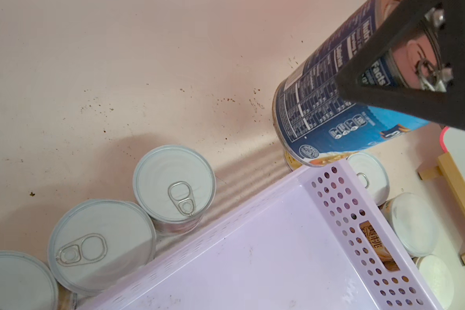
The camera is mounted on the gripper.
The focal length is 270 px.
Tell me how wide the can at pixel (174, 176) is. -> ~7.3 centimetres
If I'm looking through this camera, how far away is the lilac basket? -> ~31.0 centimetres
